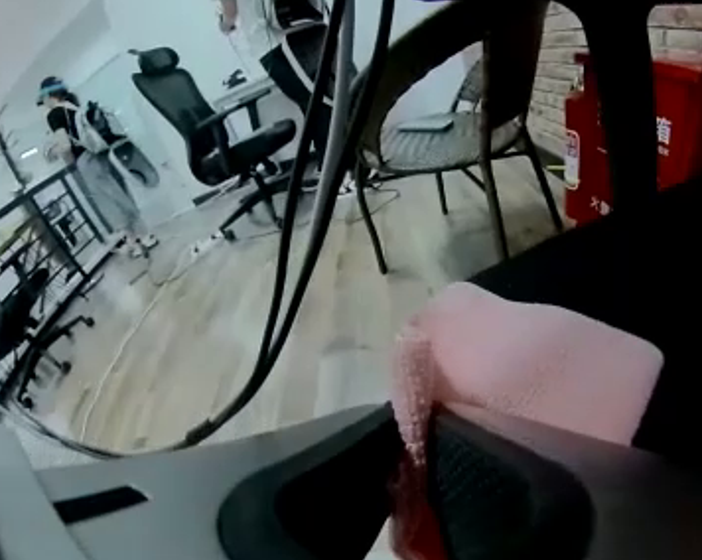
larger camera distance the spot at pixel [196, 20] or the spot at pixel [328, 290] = spot at pixel [196, 20]
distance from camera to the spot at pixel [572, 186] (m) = 0.7
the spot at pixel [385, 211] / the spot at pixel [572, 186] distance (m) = 0.8
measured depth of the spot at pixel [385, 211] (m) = 1.4
